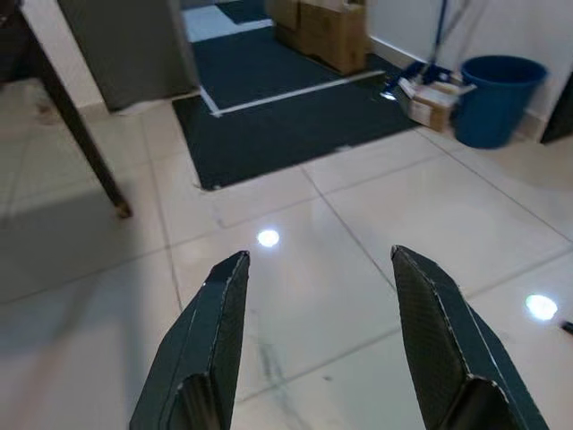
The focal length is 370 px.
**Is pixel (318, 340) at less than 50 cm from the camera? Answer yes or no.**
no

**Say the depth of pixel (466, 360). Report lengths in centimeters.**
6.7 cm from the camera.

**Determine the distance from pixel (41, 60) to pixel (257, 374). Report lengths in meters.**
Close to 0.916 m.

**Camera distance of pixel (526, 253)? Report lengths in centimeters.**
99.4 cm.

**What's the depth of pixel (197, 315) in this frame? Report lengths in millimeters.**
Approximately 78 mm.

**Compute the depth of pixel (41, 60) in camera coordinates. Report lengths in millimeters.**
Its depth is about 897 mm.

